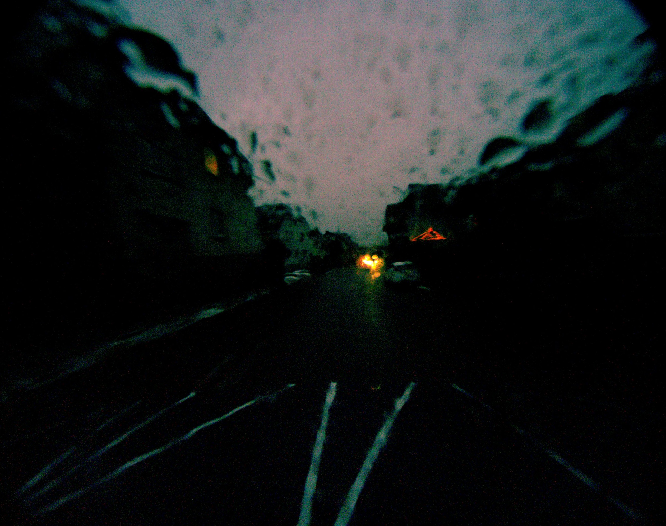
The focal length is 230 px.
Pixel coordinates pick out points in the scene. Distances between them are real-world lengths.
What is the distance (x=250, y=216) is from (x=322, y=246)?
4062cm

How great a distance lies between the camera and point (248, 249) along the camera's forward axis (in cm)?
1603

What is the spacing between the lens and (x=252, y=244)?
17.0 m

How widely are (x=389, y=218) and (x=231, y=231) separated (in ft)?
129

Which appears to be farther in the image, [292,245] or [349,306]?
[292,245]

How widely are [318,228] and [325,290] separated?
50.3 meters

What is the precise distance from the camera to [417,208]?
33621 millimetres

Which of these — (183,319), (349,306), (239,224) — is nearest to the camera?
(183,319)

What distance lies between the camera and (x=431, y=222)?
29308 mm

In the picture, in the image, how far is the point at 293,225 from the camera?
35.9m

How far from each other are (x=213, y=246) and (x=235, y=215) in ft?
11.7

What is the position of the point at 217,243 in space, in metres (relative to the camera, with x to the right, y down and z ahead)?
(-5.77, -1.08, 11.52)

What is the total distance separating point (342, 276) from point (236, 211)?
15732 mm

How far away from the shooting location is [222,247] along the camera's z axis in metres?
12.0

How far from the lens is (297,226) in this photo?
122 feet

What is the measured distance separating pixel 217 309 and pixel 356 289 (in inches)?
329

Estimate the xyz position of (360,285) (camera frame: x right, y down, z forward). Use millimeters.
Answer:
(1917, 1457, 17253)

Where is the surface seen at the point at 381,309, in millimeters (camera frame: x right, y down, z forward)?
(1710, 1576, 8403)

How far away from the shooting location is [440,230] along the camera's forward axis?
2934 centimetres

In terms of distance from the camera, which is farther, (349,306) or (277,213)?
(277,213)

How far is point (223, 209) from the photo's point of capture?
12.5 meters

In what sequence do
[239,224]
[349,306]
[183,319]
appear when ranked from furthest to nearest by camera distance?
[239,224] → [349,306] → [183,319]
